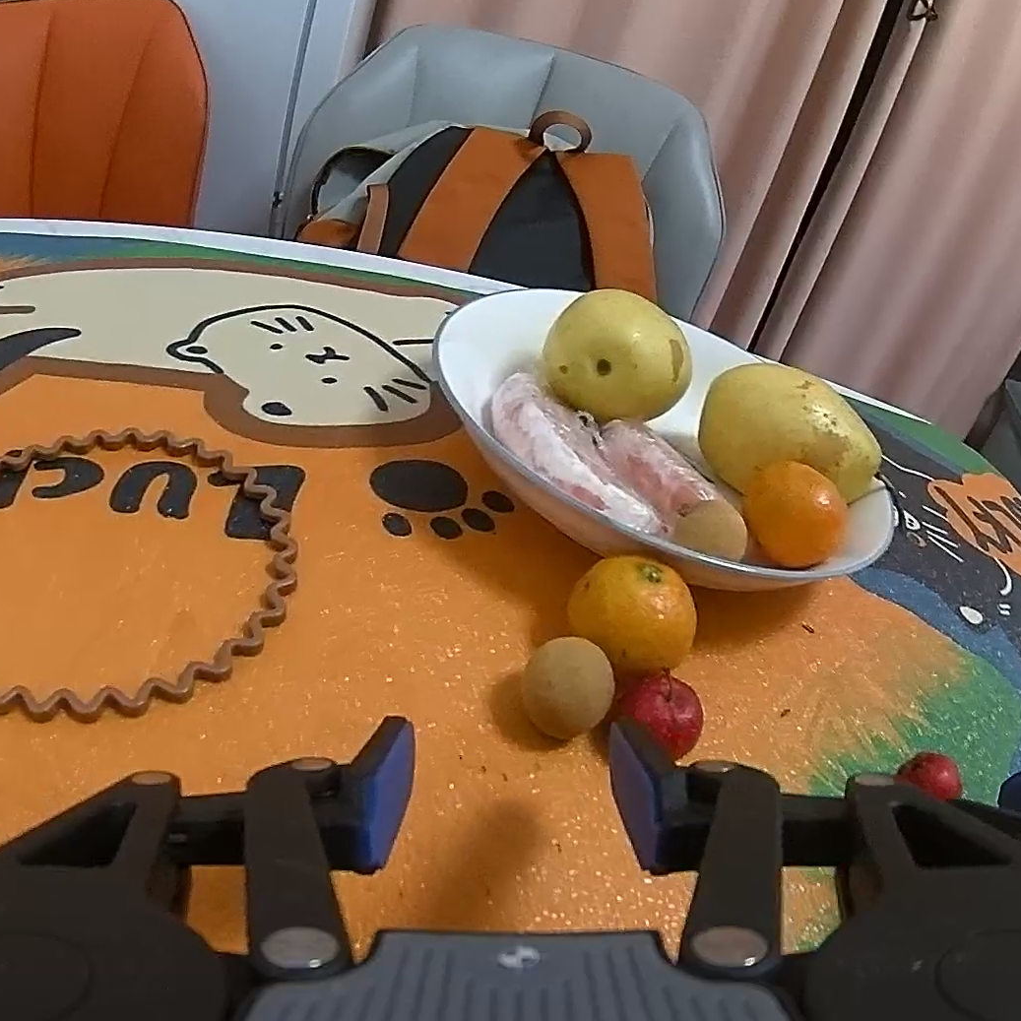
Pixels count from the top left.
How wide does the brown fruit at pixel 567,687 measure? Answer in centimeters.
Approx. 2.7cm.

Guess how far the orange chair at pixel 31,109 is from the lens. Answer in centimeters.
Approx. 65.2cm.

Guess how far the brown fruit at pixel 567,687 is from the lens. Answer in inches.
Approx. 7.7in.

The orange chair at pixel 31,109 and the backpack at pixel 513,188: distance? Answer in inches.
Approx. 25.8in.

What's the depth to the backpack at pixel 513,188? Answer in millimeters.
Approx. 665mm.

